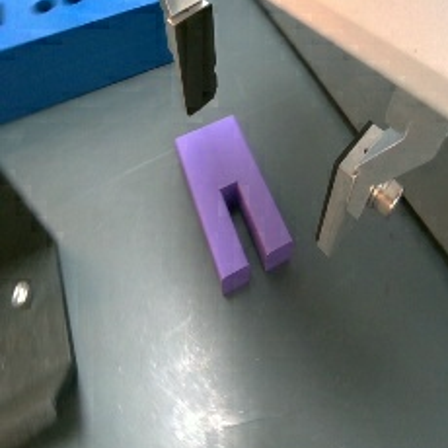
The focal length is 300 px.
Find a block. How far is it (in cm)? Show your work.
Location: (223, 174)
Opposite edges: (199, 216), (268, 190)
Apparent span = sqrt((268 - 199)**2 + (216 - 190)**2) = 74 px
Real span ~ 5.2 cm
Depth = focal length * real span / apparent span = 300 * 5.2 / 74 = 21.1 cm
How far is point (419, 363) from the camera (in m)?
0.191
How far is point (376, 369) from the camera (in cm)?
18.9
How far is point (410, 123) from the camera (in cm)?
8.6
